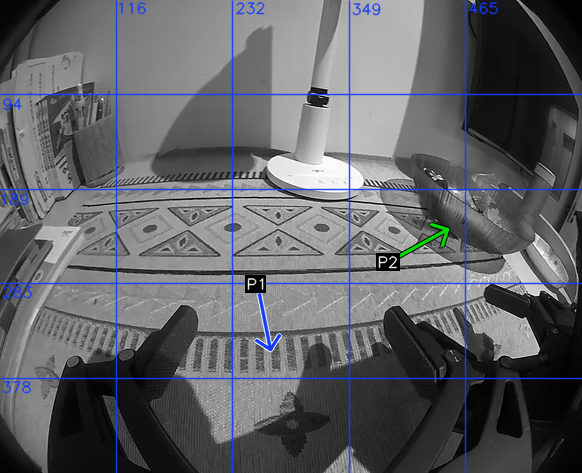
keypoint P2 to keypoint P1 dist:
12 inches
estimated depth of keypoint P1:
6 inches
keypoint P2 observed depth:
11 inches
